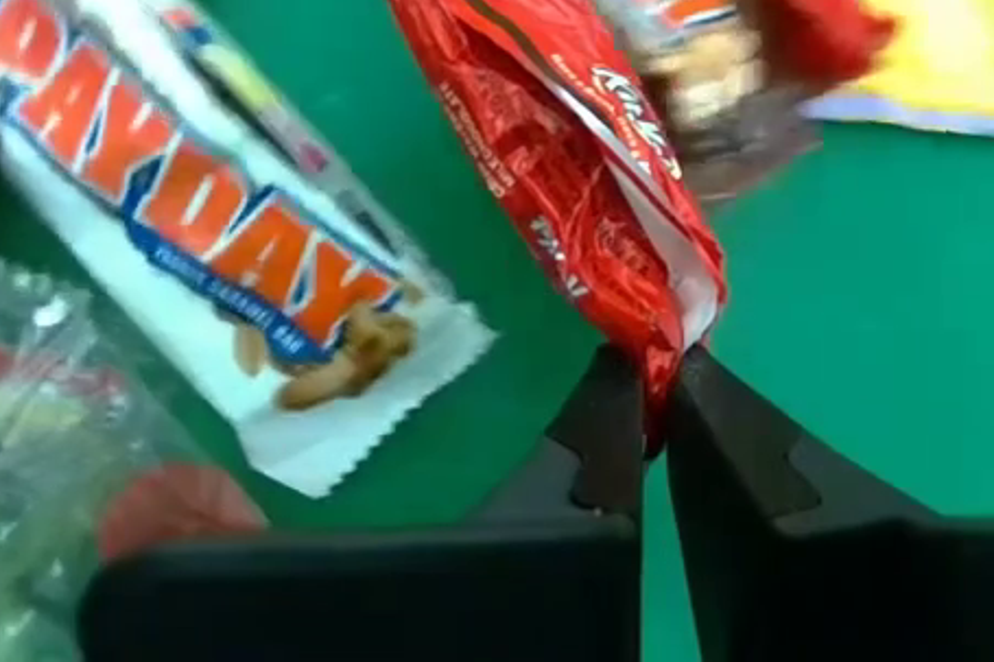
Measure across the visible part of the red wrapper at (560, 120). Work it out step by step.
Real size: about 2.6 cm
Edges: (479, 166), (637, 77)
Size in the image = sqrt((637 - 479)^2 + (166 - 77)^2) = 181 px
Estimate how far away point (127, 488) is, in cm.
10.1
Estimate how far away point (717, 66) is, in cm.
11.7
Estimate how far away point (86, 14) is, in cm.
9.6
